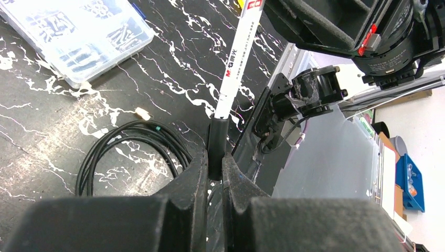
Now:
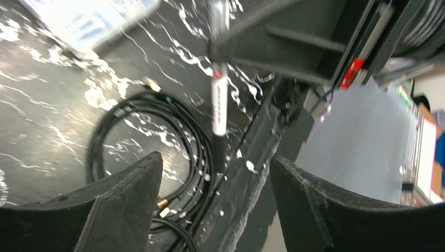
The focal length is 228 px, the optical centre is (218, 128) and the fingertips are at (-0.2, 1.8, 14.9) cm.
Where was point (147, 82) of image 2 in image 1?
[138, 111]
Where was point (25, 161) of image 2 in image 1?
[11, 190]
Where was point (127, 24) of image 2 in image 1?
[120, 57]
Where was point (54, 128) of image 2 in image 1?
[45, 156]
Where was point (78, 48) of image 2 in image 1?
[73, 78]
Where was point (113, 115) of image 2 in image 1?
[104, 143]
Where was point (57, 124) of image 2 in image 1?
[48, 152]
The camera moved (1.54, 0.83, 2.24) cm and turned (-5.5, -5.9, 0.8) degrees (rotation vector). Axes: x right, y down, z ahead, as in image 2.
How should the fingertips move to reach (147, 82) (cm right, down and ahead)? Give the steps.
Match in image 1: (138, 111)
Lens distortion: small
With the camera's turn undone = (138, 111) rotated by (5.5, 5.9, -0.8) degrees = (162, 91)
Parallax in x = 162 - 147 = 15 px
Pixels from centre = 162 - 218 = -56 px
Depth = (focal length × move right - pixels from centre × move ahead) / parallax = (228 × 1.54 - (-56) × 2.24) / 15 = (351.12 - (-125.44)) / 15 = 476.56 / 15 = 31.8 cm
Right of the camera = (x - centre x) × depth / focal length = (147 - 218) × 31.8 / 228 = -9.9 cm
Down from the camera = (y - centre y) × depth / focal length = (82 - 128) × 31.8 / 228 = -6.4 cm
From the fingertips = (right, down, depth) - fingertips = (-9.9, -6.4, 31.8) - (-0.2, 1.8, 14.9) = (-9.7, -8.2, 16.9) cm
Is that point where the fingertips would close? no
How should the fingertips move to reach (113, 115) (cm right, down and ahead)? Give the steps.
Match in image 1: (104, 143)
Lens distortion: small
With the camera's turn undone = (104, 143) rotated by (5.5, 5.9, -0.8) degrees = (132, 122)
Parallax in x = 132 - 113 = 19 px
Pixels from centre = 132 - 218 = -86 px
Depth = (focal length × move right - pixels from centre × move ahead) / parallax = (228 × 1.54 - (-86) × 2.24) / 19 = (351.12 - (-192.64)) / 19 = 543.76 / 19 = 28.6 cm
Right of the camera = (x - centre x) × depth / focal length = (113 - 218) × 28.6 / 228 = -13.2 cm
Down from the camera = (y - centre y) × depth / focal length = (115 - 128) × 28.6 / 228 = -1.6 cm
From the fingertips = (right, down, depth) - fingertips = (-13.2, -1.6, 28.6) - (-0.2, 1.8, 14.9) = (-13.0, -3.4, 13.7) cm
Is that point where the fingertips would close? no
